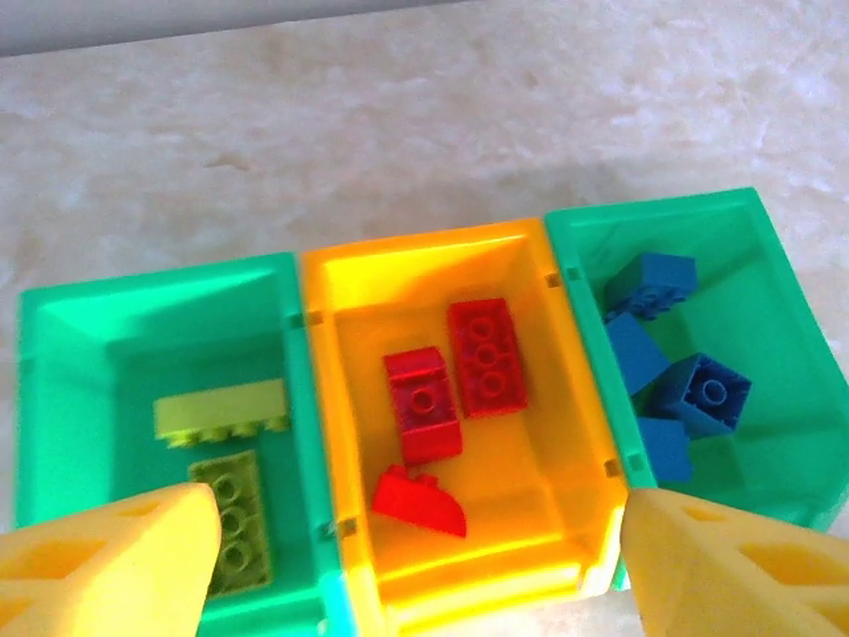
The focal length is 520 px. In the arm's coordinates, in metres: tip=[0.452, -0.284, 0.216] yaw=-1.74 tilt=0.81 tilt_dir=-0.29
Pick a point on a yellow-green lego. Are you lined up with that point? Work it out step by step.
Yellow-green lego: at (214, 414)
Going straight down, the gripper lands at: (376, 514)
Error right in the picture ~ -0.082 m
Error up in the picture ~ 0.046 m
Picture right, in the arm's axes = (cos(yaw), sin(yaw)) = (cos(-1.74), sin(-1.74)) = (-0.168, -0.986)
Picture up, in the arm's axes = (-sin(yaw), cos(yaw)) = (0.986, -0.168)
Move = error right * picture right + error up * picture up = -0.082 * (-0.168, -0.986) + 0.046 * (0.986, -0.168) = (0.059, 0.073) m
Goal = tip + move = (0.452, -0.284) + (0.059, 0.073) = (0.511, -0.211) m
Length of the move = sqrt(0.059**2 + 0.073**2) = 0.094 m
Lined up (within 0.02 m)? 0.094 >= 0.02, so no
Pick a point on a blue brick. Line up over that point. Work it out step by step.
Blue brick: at (641, 358)
Going straight down, the gripper lands at: (376, 514)
Error right in the picture ~ 0.142 m
Error up in the picture ~ 0.080 m
Picture right, in the arm's axes = (cos(yaw), sin(yaw)) = (cos(-1.74), sin(-1.74)) = (-0.168, -0.986)
Picture up, in the arm's axes = (-sin(yaw), cos(yaw)) = (0.986, -0.168)
Move = error right * picture right + error up * picture up = 0.142 * (-0.168, -0.986) + 0.080 * (0.986, -0.168) = (0.055, -0.153) m
Goal = tip + move = (0.452, -0.284) + (0.055, -0.153) = (0.507, -0.437) m
Length of the move = sqrt(0.055**2 + (-0.153)**2) = 0.163 m
Lined up before the move (within 0.02 m)? 0.163 >= 0.02, so no
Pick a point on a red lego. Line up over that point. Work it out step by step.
Red lego: at (491, 378)
Going straight down, the gripper lands at: (376, 514)
Error right in the picture ~ 0.061 m
Error up in the picture ~ 0.070 m
Picture right, in the arm's axes = (cos(yaw), sin(yaw)) = (cos(-1.74), sin(-1.74)) = (-0.168, -0.986)
Picture up, in the arm's axes = (-sin(yaw), cos(yaw)) = (0.986, -0.168)
Move = error right * picture right + error up * picture up = 0.061 * (-0.168, -0.986) + 0.070 * (0.986, -0.168) = (0.059, -0.072) m
Goal = tip + move = (0.452, -0.284) + (0.059, -0.072) = (0.511, -0.356) m
Length of the move = sqrt(0.059**2 + (-0.072)**2) = 0.093 m
Lined up before the move (within 0.02 m)? 0.093 >= 0.02, so no
